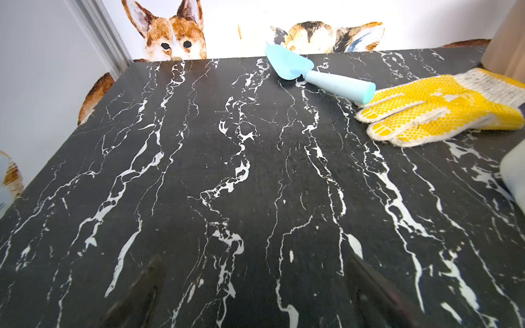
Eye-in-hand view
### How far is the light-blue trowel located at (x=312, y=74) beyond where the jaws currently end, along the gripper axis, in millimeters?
It's 248mm.

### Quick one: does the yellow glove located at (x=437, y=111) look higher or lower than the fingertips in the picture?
In the picture, the yellow glove located at (x=437, y=111) appears higher than the fingertips.

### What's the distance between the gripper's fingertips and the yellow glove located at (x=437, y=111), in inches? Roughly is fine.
My estimate: 10in.

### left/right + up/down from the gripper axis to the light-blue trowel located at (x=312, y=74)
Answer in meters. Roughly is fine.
The sideways and vertical offset from the gripper's axis to the light-blue trowel located at (x=312, y=74) is 0.09m to the right and 0.07m up.

